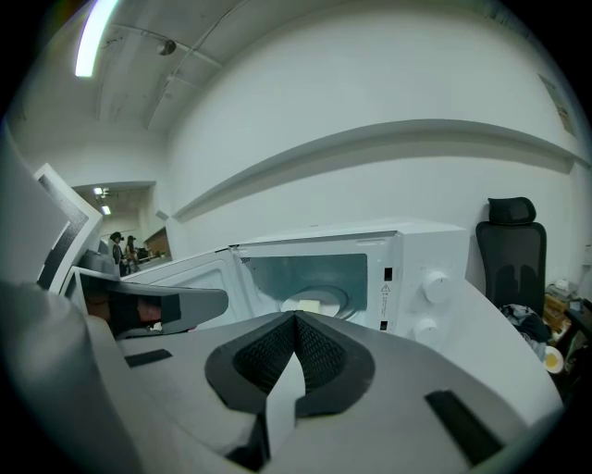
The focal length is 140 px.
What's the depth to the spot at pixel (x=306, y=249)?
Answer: 24.2 cm
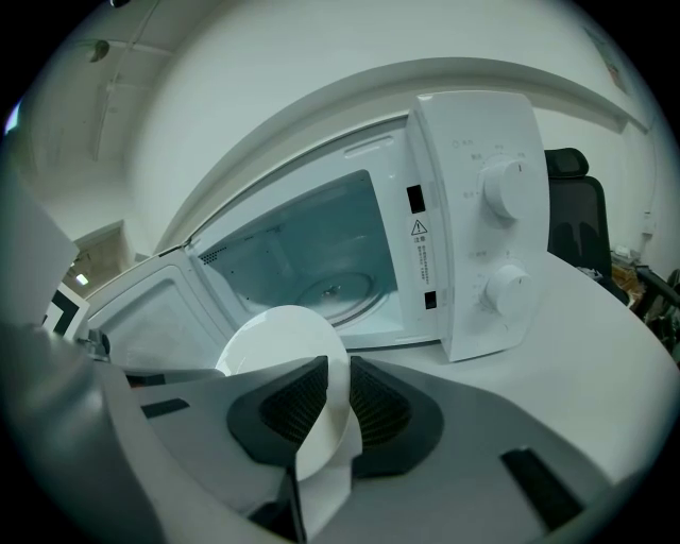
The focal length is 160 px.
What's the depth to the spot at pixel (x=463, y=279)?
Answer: 10.7 cm
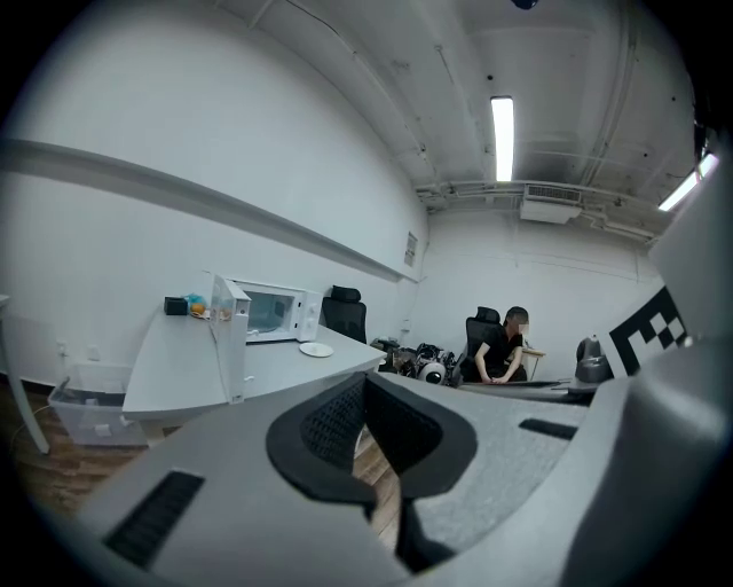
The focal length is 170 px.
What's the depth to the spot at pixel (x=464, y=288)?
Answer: 296.3 cm
